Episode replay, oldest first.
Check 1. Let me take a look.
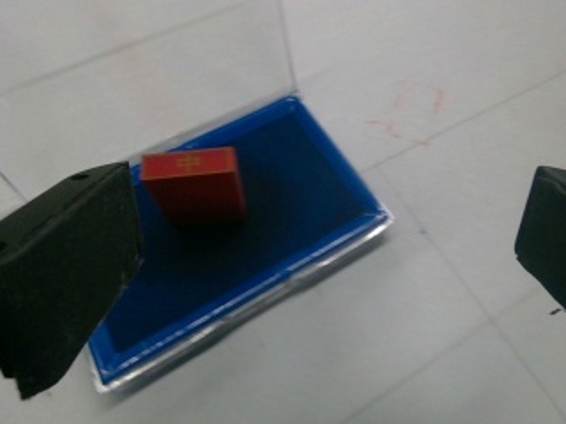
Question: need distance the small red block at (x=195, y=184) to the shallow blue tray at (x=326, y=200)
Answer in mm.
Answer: About 63mm

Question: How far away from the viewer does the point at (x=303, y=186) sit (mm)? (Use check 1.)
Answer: About 179mm

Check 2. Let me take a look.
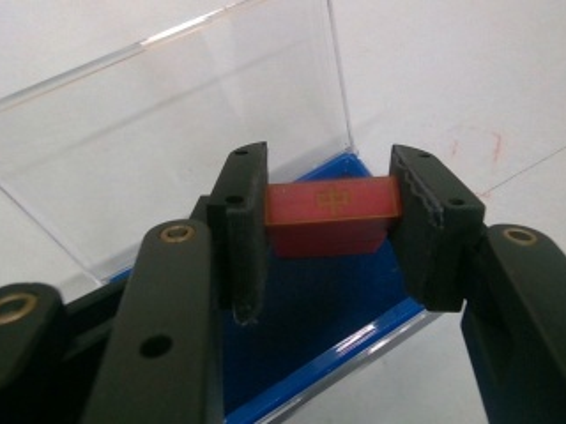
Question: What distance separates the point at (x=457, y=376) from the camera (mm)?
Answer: About 161mm

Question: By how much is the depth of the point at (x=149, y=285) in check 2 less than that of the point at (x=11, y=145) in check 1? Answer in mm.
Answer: 143mm

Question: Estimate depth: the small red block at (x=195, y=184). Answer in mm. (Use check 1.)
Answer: About 140mm

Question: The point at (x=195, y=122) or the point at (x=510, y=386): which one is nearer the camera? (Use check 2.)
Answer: The point at (x=510, y=386)

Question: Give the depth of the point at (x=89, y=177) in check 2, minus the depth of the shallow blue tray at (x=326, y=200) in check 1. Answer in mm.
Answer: 41mm

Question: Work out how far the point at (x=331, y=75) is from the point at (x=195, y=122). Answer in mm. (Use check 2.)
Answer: About 89mm

